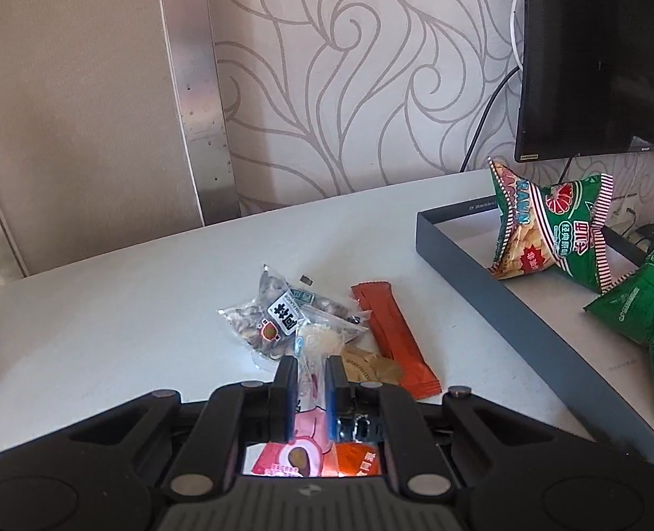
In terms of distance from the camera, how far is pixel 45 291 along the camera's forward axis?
0.358 meters

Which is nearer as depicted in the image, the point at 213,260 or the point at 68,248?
the point at 213,260

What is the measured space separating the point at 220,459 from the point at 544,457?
0.061 metres

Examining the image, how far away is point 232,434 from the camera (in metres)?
0.077

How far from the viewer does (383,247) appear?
0.385 m

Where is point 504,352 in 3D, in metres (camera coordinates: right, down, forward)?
(0.127, 0.061, 0.263)

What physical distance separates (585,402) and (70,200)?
56.8 cm

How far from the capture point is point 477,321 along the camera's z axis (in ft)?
0.958

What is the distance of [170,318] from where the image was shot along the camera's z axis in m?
0.314

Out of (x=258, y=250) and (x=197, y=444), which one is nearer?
(x=197, y=444)

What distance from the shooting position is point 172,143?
17.71 inches

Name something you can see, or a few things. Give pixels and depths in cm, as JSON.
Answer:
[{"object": "white round table", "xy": [125, 311], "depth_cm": 32.5}, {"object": "dark monitor", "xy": [614, 48], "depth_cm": 52.5}]

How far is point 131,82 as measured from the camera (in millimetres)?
394

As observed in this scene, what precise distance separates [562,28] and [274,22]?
452 millimetres

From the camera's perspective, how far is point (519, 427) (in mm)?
78

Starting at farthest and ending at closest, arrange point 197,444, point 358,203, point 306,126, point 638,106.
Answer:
point 638,106 → point 306,126 → point 358,203 → point 197,444

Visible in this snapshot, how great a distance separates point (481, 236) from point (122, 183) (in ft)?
1.391

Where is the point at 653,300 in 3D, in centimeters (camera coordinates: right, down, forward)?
(22.4, 2.3, 20.7)
